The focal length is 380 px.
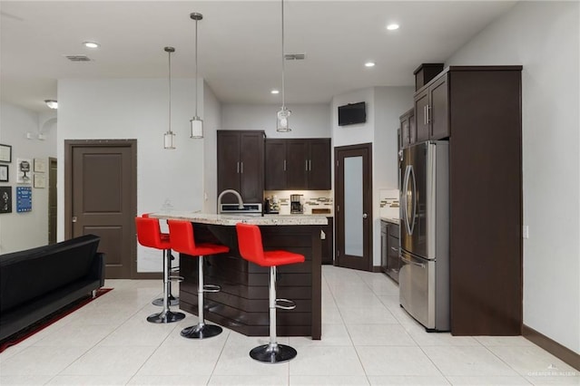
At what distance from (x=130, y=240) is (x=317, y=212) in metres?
3.57

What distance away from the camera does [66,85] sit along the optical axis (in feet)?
19.6

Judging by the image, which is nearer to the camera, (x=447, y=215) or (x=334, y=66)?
(x=447, y=215)

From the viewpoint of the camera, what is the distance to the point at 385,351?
3265 millimetres

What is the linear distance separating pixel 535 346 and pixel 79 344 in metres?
4.06

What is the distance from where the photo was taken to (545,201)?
3.25 meters

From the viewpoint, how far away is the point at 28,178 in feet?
25.6

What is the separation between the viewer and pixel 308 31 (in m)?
4.28

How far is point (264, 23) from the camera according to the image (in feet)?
13.4

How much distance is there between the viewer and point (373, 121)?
649 centimetres

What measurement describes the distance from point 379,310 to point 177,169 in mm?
3678

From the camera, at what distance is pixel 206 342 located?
346cm

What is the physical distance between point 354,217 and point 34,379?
16.8ft

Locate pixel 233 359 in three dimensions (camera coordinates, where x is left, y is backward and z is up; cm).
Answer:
(46, -310, -137)

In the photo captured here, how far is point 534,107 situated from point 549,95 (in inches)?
7.8

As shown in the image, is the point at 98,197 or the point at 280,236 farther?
the point at 98,197

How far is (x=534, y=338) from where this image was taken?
11.1ft

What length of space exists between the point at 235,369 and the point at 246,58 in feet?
12.8

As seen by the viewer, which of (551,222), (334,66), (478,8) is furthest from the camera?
(334,66)

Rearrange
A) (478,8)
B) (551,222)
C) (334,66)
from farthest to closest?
(334,66), (478,8), (551,222)

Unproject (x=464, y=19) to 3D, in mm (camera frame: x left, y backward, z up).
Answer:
(-1841, -3987, 1835)

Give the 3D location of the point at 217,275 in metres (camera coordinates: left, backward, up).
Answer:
(0.75, -3.87, -0.84)

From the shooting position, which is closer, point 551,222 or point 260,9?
point 551,222
